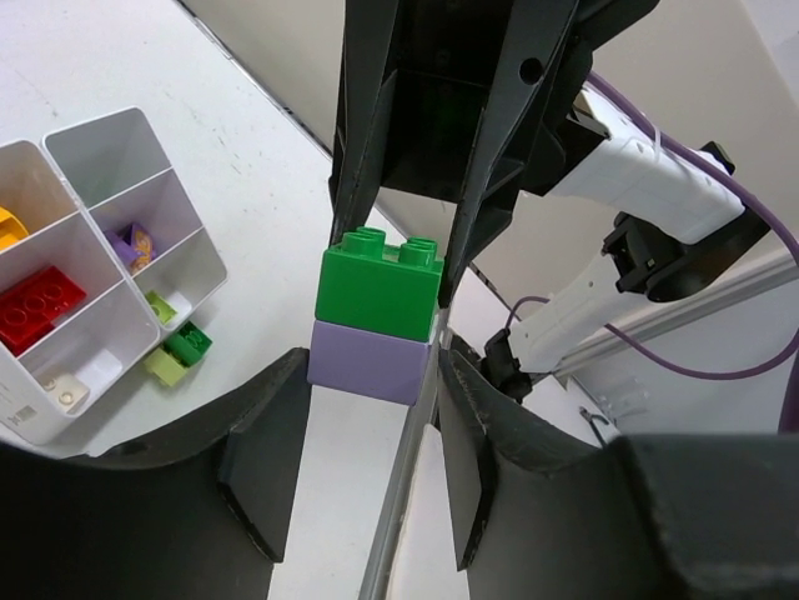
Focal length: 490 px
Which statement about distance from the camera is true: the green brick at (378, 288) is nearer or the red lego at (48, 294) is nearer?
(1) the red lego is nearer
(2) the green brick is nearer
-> (2) the green brick is nearer
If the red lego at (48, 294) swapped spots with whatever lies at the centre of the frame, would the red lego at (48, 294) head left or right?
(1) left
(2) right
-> (2) right
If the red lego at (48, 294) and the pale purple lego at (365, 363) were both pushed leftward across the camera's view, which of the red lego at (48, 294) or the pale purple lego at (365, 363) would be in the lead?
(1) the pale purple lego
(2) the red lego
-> (2) the red lego
